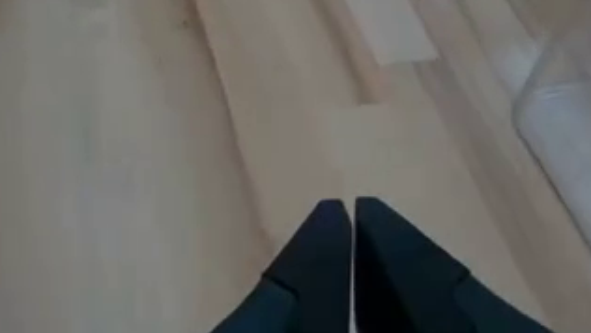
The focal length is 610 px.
Of the two, the spot at pixel (8, 307) and the spot at pixel (462, 189), the one nearest the camera is the spot at pixel (8, 307).
The spot at pixel (79, 146) and the spot at pixel (462, 189) sit about 8 inches from each other.
The distance from the camera to the spot at pixel (528, 167) comes out to 13 inches.
